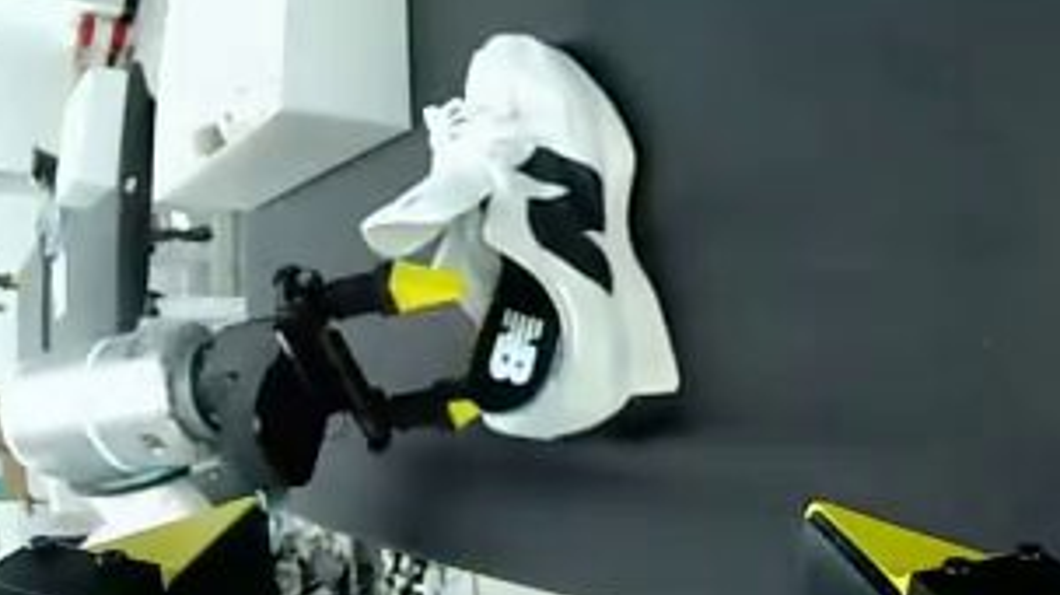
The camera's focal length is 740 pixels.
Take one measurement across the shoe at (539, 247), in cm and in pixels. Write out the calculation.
Physical size: about 22.6 cm
Endpoints: (447, 107), (636, 393)
Size in pixels = sqrt((636 - 447)^2 + (393 - 107)^2) = 343 px
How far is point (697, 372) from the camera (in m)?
0.460
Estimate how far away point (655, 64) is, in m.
0.495
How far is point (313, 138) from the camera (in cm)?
68.2
